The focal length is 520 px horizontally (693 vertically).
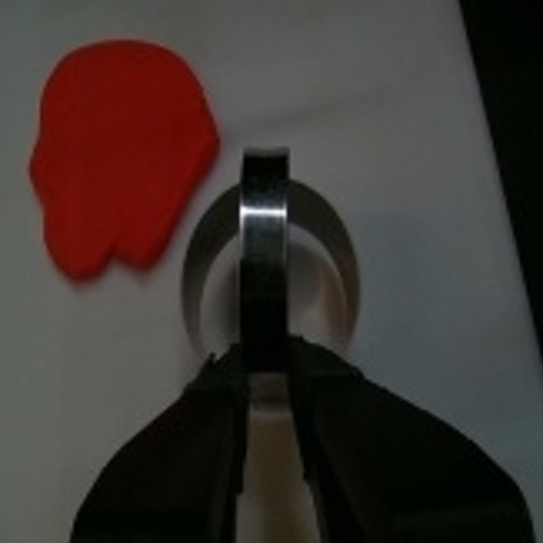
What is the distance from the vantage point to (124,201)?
21.4cm

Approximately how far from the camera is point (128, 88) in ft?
0.75

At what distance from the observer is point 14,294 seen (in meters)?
0.22

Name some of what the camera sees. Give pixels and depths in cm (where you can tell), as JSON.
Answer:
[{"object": "flat red dough", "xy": [121, 161], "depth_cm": 21.9}, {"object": "round metal cutter", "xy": [278, 261]}]

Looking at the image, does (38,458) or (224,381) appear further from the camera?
(38,458)

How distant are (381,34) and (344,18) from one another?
0.02 m

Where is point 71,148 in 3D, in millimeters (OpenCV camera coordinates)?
(-88, -40, 225)

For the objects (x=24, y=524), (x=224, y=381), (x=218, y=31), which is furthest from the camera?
(x=218, y=31)

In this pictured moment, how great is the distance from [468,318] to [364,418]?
107 mm

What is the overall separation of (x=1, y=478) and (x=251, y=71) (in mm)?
167

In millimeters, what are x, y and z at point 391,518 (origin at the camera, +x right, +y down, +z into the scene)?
(17, 26, 73)

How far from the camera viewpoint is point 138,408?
19.9 cm

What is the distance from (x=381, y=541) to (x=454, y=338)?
0.12 meters

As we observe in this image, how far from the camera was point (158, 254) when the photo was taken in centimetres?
21.0

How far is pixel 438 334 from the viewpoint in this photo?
0.19m

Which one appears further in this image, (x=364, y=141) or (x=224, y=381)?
(x=364, y=141)

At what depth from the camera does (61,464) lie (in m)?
0.20

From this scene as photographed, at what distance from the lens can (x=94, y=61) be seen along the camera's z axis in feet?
0.78
